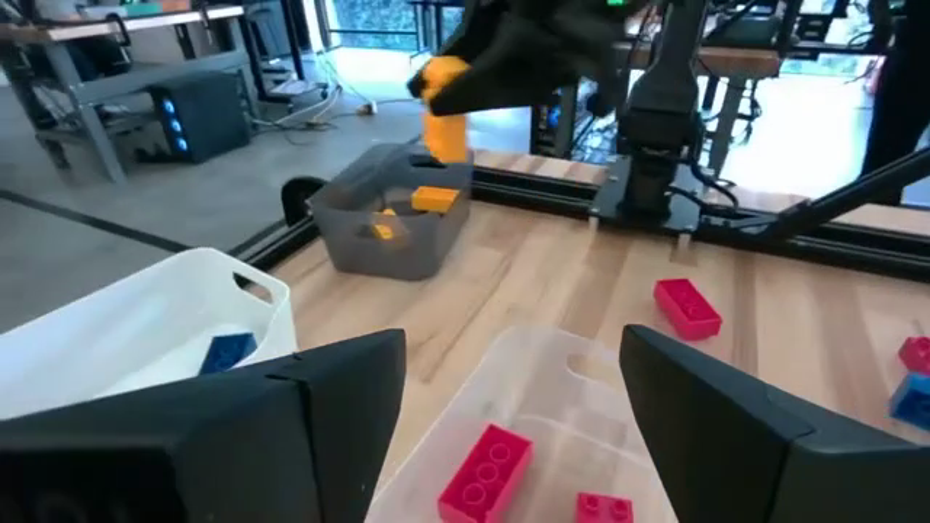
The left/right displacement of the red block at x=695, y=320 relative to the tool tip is 7 inches to the right.
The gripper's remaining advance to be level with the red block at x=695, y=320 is 11 inches.
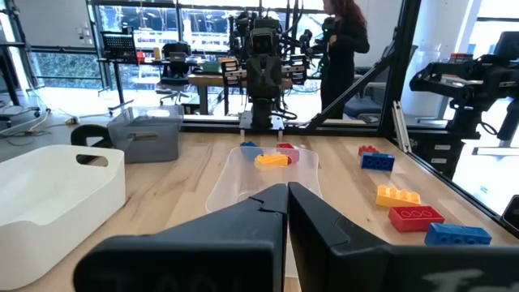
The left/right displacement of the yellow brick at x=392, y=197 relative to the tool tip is 8 inches to the right.
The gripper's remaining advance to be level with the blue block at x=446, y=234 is 7 inches.
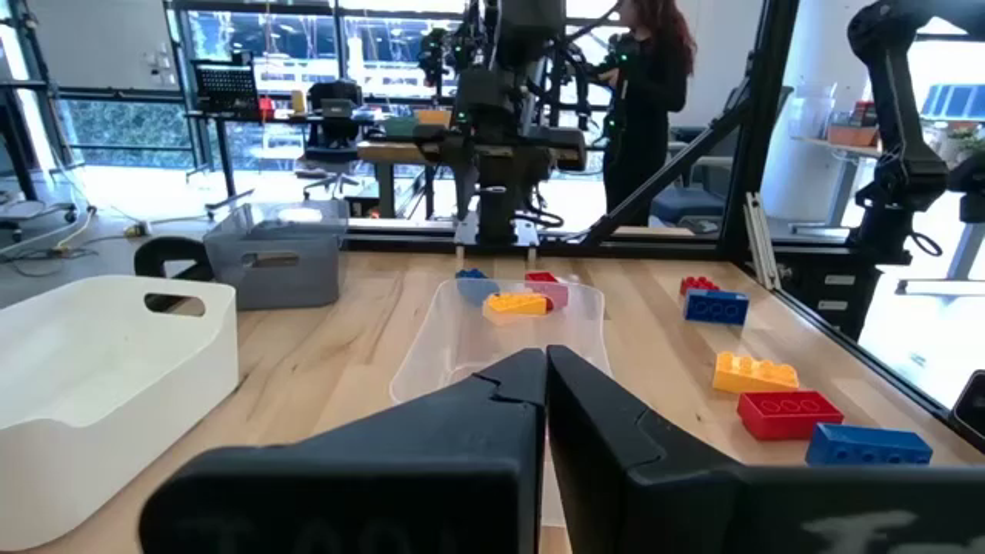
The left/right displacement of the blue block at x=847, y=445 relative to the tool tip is 9 inches to the right.
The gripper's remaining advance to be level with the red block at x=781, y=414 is 9 inches.
